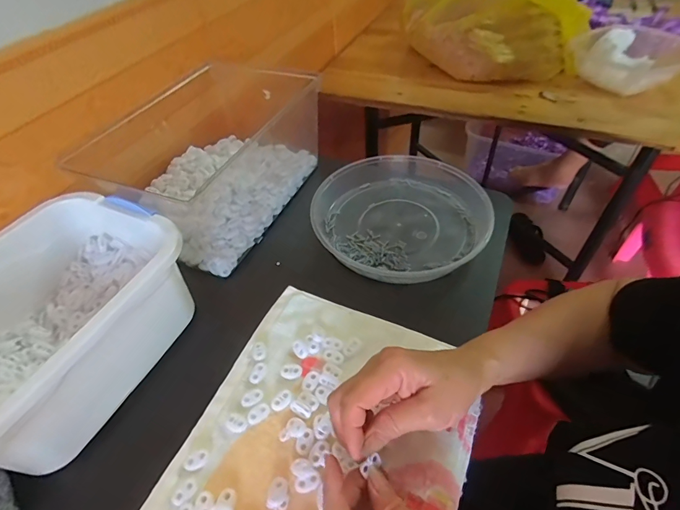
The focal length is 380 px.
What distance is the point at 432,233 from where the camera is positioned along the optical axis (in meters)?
0.529

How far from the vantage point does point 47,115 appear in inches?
16.81

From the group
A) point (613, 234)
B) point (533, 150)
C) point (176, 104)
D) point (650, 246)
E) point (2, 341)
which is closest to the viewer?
point (2, 341)

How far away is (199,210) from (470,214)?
37.5 centimetres

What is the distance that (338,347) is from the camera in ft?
1.316

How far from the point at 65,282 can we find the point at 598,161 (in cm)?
117.9

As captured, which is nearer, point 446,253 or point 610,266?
point 446,253

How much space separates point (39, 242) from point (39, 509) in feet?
0.870

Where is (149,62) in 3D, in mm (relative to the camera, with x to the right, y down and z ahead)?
(-262, -266, 521)

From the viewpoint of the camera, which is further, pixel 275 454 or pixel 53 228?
pixel 53 228

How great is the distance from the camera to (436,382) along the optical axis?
0.278 meters

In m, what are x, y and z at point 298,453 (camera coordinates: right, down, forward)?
(-0.037, 0.177, 0.335)

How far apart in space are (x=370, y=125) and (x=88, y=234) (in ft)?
2.829

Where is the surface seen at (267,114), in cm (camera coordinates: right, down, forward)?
(-12.7, -24.4, 65.8)

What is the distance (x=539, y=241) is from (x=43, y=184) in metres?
1.344

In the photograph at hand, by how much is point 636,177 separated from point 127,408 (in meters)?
1.125

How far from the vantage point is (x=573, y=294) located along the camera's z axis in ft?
1.255

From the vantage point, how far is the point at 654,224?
114.2 cm

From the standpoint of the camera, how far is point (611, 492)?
0.816ft

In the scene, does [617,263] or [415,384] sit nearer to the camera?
[415,384]

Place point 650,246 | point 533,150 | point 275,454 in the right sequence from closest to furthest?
point 275,454 → point 650,246 → point 533,150

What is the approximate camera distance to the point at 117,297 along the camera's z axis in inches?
13.91

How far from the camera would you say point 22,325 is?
41.7 cm
